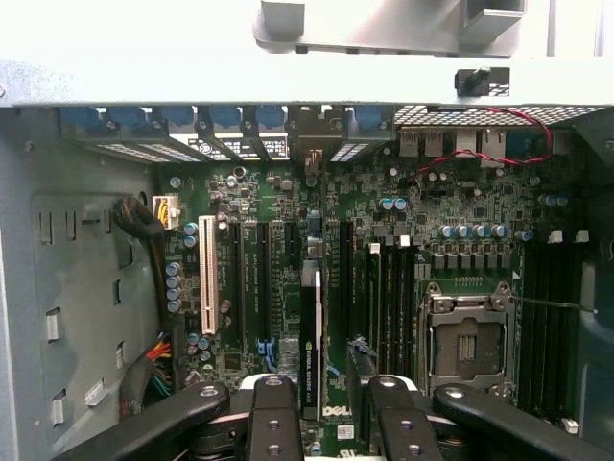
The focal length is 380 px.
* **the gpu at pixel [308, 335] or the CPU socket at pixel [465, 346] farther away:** CPU socket
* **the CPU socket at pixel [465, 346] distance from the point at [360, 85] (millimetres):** 239
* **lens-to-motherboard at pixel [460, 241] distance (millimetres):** 288
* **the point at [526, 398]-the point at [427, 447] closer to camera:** point at [427, 447]
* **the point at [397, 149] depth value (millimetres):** 276
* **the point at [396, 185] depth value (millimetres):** 283
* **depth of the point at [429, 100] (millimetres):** 132
